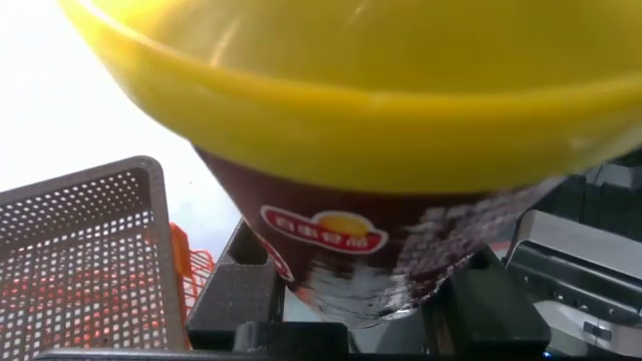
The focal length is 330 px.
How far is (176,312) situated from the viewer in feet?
1.134

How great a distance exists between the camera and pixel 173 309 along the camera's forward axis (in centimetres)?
34.7
